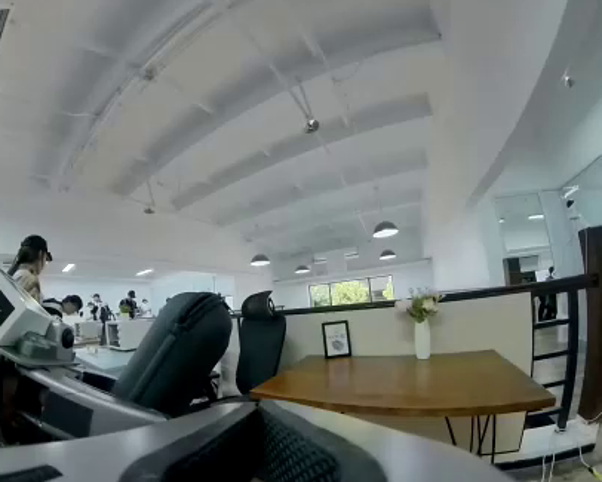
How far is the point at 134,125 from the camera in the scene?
2479mm

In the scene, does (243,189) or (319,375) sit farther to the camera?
(243,189)

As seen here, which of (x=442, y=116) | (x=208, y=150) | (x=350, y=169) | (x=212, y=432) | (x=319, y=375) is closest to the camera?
(x=212, y=432)

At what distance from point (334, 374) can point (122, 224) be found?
16.228 ft

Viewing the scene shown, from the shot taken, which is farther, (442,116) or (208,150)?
(208,150)

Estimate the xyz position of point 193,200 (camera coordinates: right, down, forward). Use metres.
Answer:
(-2.331, -0.960, 4.643)

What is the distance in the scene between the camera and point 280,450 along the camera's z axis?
67mm

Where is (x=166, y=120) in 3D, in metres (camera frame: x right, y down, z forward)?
(-1.770, -1.769, 2.698)

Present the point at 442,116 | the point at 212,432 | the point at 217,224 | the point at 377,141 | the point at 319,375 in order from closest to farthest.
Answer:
1. the point at 212,432
2. the point at 319,375
3. the point at 442,116
4. the point at 377,141
5. the point at 217,224

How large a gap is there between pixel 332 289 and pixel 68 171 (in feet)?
21.181

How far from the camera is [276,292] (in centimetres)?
642.0

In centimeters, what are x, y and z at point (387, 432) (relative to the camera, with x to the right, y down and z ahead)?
(3.5, 6.7, 6.3)

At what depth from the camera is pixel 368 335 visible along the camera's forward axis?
116.4 centimetres

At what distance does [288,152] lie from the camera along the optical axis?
4072 mm

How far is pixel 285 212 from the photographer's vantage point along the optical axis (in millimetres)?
5757

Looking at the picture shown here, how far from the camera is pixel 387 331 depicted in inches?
44.64

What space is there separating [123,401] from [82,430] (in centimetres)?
3.2

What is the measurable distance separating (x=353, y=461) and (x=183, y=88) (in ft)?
10.891

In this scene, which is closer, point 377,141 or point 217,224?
point 377,141

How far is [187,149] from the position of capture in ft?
10.237

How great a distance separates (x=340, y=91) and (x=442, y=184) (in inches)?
94.49

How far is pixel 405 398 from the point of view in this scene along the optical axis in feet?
1.883

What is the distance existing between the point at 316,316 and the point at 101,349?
6.341 feet
